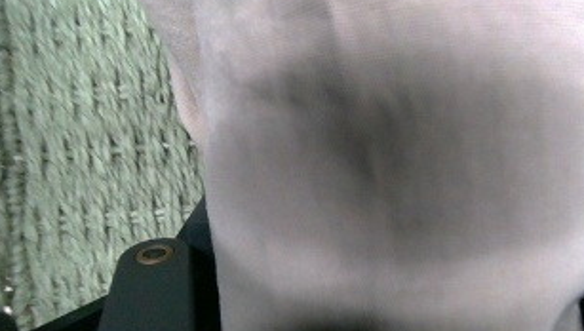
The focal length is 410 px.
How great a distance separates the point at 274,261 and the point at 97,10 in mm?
142

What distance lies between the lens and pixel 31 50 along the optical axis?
0.533ft

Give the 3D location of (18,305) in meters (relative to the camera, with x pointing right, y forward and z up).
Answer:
(-0.096, 0.152, -0.050)

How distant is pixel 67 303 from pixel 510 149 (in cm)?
15.7

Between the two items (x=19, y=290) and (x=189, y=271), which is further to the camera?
(x=19, y=290)

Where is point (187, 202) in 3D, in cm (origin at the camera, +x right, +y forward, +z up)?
(-3.8, 15.5, -1.4)

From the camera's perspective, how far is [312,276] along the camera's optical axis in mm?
59

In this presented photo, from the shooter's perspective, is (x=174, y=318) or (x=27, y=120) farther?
(x=27, y=120)

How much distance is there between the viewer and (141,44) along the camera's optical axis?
0.528ft

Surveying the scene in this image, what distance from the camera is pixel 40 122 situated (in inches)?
6.31

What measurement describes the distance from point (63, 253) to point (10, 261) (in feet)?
0.06

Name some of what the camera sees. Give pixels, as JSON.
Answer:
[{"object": "beige cloth", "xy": [404, 193]}]

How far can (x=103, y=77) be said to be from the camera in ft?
0.53

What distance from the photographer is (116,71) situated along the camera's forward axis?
0.527 ft

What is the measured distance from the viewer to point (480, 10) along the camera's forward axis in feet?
0.17

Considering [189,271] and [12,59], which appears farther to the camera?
[12,59]

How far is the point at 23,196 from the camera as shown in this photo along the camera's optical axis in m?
0.16

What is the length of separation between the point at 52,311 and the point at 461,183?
0.16 meters
